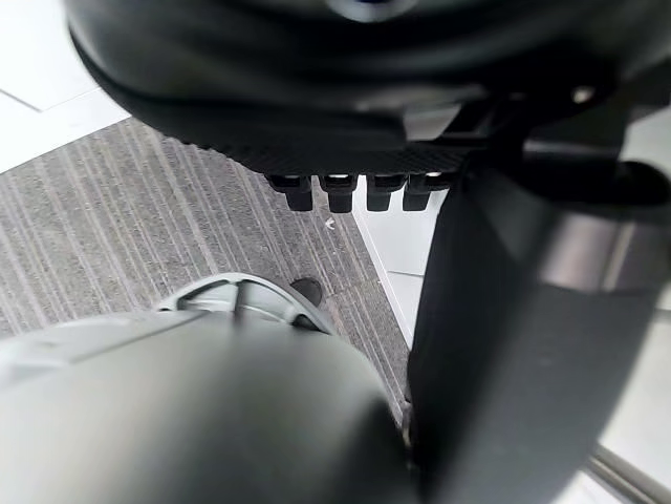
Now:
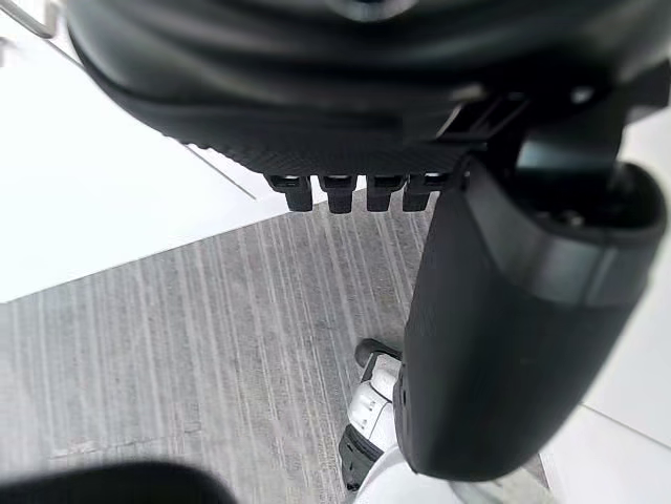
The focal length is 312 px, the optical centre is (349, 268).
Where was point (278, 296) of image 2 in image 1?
[110, 238]
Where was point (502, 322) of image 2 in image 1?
on the gripper
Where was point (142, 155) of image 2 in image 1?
out of view
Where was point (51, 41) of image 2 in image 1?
out of view
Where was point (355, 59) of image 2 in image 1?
on the gripper
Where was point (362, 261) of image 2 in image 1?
[208, 182]
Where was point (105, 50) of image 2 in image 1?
on the gripper
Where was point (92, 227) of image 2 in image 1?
out of view
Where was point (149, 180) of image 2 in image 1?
out of view
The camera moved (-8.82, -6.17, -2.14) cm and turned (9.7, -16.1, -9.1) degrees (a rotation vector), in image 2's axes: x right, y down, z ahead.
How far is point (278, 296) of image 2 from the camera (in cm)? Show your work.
In image 1: (110, 238)
Lens distortion: small
Corrected for the turn = (110, 238) rotated by (-9.7, 16.1, 9.1) degrees = (231, 266)
Parallax in x = 231 - 278 = -47 px
Pixels from centre = 231 - 349 = -118 px
Depth = (focal length * move right - pixels from centre * move ahead) / parallax = (312 * (-8.82) - (-118) * (-2.14)) / (-47) = (-2751.84 - 252.52) / (-47) = -3004.36 / (-47) = 63.9 cm
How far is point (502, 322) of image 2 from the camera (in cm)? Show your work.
In image 1: it moves with the camera, so can't triangulate
Depth ≈ 4.7 cm
